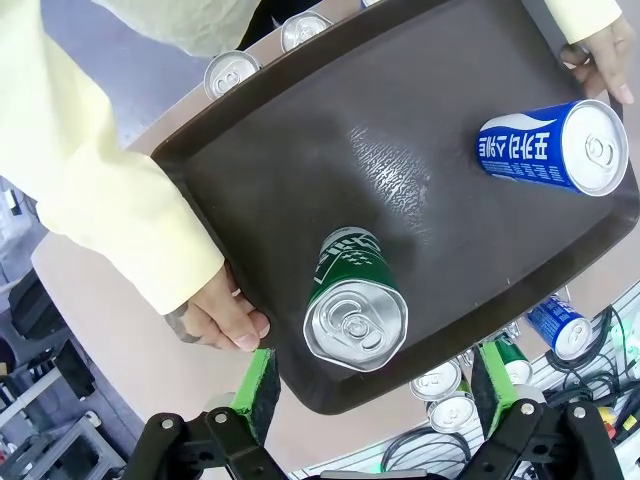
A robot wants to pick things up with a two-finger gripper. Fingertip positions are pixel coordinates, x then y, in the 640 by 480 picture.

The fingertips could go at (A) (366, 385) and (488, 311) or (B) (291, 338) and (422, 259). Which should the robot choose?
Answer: B

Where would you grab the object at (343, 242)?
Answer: [[290, 305], [421, 297]]

